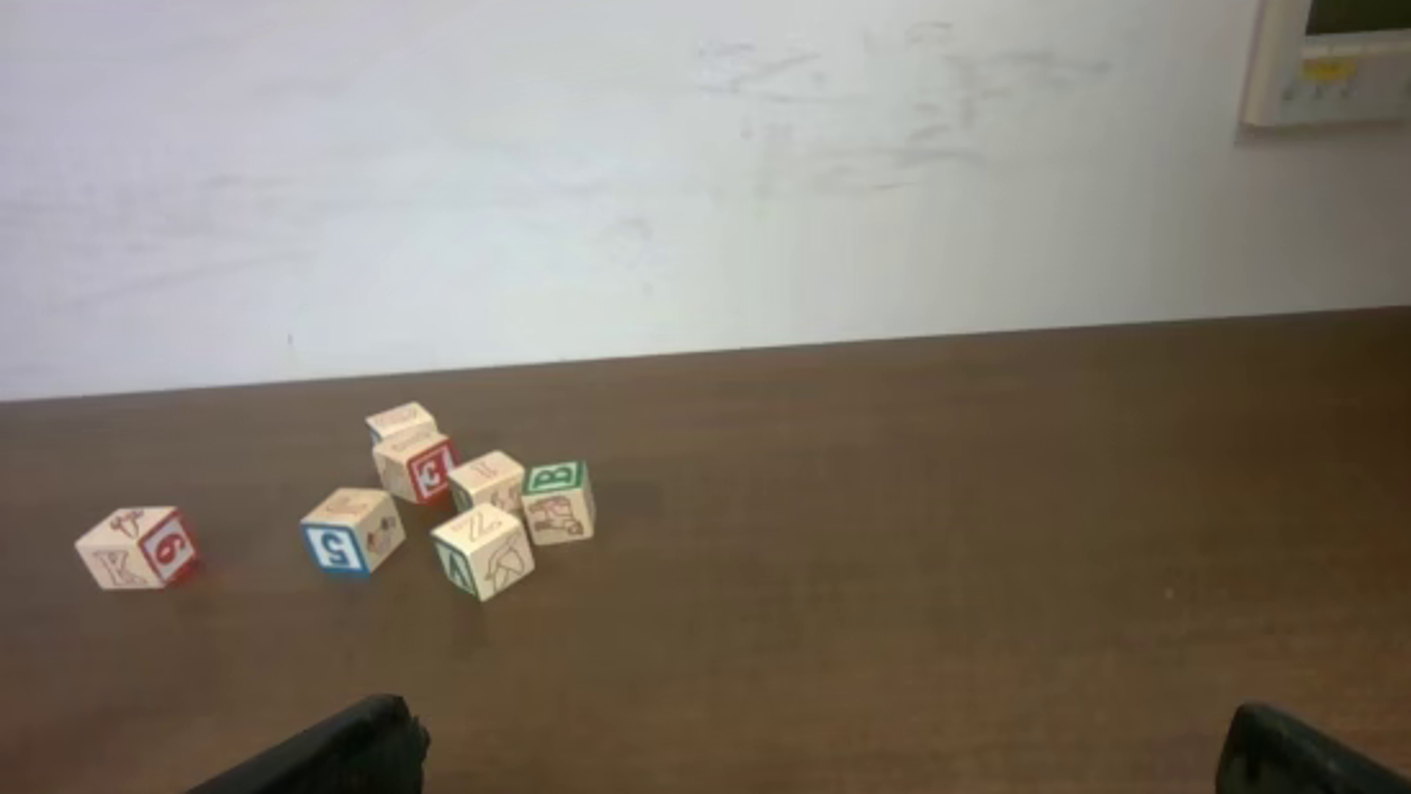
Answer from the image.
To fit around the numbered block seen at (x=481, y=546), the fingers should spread 4 centimetres.
